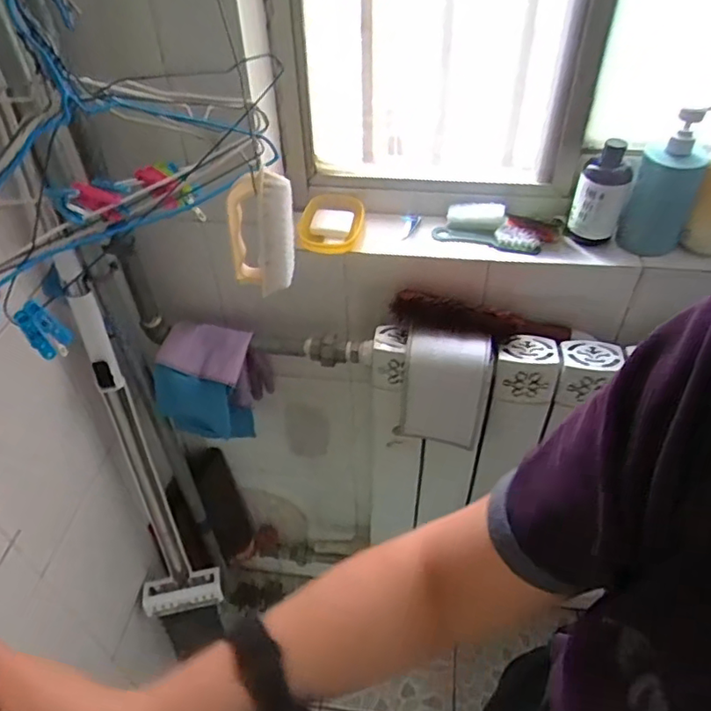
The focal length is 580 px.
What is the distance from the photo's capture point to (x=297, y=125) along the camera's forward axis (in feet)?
2.64

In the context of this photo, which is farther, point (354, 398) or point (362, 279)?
point (354, 398)

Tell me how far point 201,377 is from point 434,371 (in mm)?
338

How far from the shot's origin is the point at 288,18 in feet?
2.31

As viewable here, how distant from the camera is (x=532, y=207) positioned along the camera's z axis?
860mm

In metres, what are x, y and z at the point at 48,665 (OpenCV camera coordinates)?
(-0.170, 0.172, 0.325)

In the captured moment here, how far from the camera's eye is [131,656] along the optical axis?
1.00 metres

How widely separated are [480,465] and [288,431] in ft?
1.30

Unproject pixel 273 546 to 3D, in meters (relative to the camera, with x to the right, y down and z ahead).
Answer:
(-0.198, 0.462, 1.417)

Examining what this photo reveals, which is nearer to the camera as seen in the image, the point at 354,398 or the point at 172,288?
the point at 172,288

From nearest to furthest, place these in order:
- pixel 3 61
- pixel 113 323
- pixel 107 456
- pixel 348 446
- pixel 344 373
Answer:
pixel 3 61 < pixel 113 323 < pixel 107 456 < pixel 344 373 < pixel 348 446

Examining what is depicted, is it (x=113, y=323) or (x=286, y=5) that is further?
(x=113, y=323)

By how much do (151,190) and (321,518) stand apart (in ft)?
3.06

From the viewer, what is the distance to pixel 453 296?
0.86 m

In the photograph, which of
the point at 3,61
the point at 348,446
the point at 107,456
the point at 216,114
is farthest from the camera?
the point at 348,446

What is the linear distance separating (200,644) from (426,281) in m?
0.84

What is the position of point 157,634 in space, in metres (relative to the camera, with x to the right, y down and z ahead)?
(-0.357, 0.503, 1.057)

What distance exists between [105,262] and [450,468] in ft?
1.80

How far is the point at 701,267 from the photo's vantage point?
0.79 m

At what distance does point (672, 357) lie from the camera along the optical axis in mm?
261

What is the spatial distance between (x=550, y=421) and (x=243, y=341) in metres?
0.46

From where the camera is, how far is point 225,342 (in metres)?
0.87

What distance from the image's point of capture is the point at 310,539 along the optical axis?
139.7 cm
